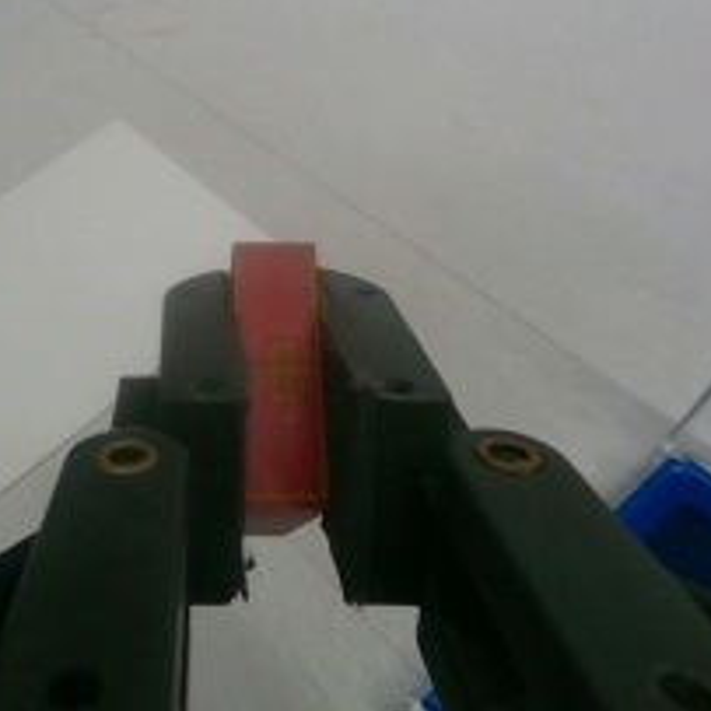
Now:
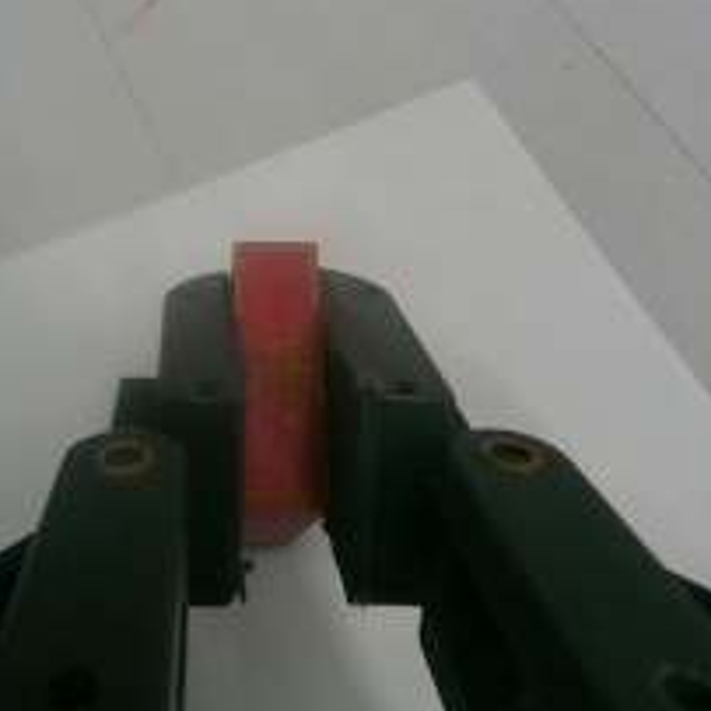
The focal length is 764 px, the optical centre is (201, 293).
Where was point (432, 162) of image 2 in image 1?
[104, 160]
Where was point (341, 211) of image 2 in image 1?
[63, 194]
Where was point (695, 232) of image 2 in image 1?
[229, 150]
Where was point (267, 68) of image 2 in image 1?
[20, 146]
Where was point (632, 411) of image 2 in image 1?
[206, 229]
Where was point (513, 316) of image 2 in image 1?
[148, 210]
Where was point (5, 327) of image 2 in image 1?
out of view
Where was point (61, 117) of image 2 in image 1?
out of view
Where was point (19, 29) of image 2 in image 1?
out of view
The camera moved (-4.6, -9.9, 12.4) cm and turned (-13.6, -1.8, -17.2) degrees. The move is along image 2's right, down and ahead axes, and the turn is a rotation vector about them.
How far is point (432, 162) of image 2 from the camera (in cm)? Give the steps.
Match in image 1: (104, 160)
Lens distortion: small
Without the rotation = (104, 160) rotated by (13.6, 1.8, 17.2) degrees = (197, -57)
Parallax in x = 197 - 432 = -235 px
Pixels from centre = 197 - 201 = -4 px
Depth = (focal length * move right - pixels from centre * move ahead) / parallax = (764 * (-4.6) - (-4) * 12.4) / (-235) = (-3514.4 - (-49.6)) / (-235) = -3464.8 / (-235) = 14.7 cm
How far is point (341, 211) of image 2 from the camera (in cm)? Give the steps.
Match in image 1: (63, 194)
Lens distortion: small
Without the rotation = (63, 194) rotated by (13.6, 1.8, 17.2) degrees = (145, -33)
Parallax in y = -33 - 211 = -244 px
Pixels from centre = -33 - 293 = -326 px
Depth = (focal length * move down - pixels from centre * move ahead) / parallax = (764 * (-9.9) - (-326) * 12.4) / (-244) = (-7563.6 - (-4042.4)) / (-244) = -3521.2 / (-244) = 14.4 cm
